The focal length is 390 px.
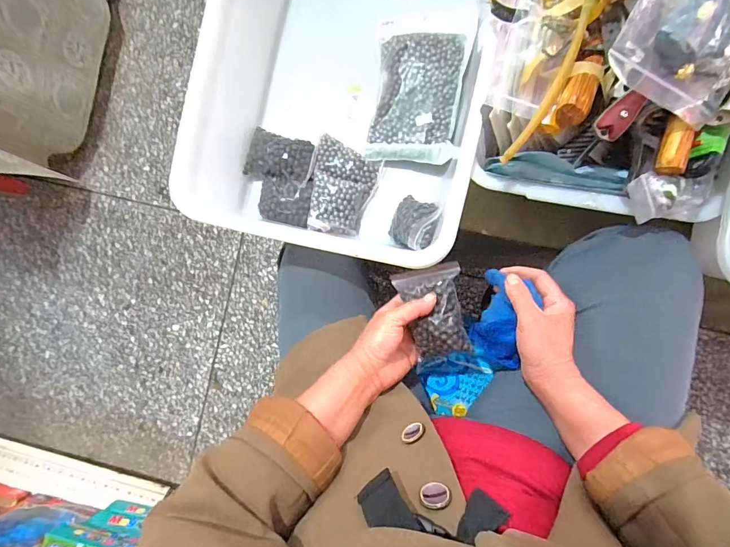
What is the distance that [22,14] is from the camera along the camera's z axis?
3.192 ft

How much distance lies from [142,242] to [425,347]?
97.8cm

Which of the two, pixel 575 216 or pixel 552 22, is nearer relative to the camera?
pixel 552 22

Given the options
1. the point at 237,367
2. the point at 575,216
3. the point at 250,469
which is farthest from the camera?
the point at 237,367

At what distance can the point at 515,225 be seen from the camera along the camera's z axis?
1.802 feet

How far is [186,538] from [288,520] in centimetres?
9.5

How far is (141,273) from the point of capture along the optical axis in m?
1.126

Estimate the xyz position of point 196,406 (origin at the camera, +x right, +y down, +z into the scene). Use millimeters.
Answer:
(-452, 360, 1068)

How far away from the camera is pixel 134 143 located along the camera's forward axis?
118.3cm

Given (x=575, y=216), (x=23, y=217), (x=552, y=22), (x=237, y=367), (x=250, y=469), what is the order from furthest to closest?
(x=23, y=217) > (x=237, y=367) > (x=575, y=216) > (x=552, y=22) > (x=250, y=469)

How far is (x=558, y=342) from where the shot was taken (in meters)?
0.380

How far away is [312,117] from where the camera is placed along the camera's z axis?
0.606 metres

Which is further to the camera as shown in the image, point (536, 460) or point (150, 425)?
point (150, 425)

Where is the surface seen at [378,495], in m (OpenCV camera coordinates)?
(0.011, 0.168, 0.289)

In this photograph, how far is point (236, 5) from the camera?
54.6 centimetres

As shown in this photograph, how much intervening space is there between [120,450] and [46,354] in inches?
13.77

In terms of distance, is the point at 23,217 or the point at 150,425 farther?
the point at 23,217

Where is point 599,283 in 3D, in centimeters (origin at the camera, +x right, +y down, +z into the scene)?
(25.6, 1.2, 41.7)

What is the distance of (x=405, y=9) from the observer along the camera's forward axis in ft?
1.969

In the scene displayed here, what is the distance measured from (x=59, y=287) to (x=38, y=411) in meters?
0.353

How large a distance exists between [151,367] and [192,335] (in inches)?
5.84

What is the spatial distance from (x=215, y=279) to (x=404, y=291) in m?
0.768

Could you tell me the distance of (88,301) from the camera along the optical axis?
1.141m
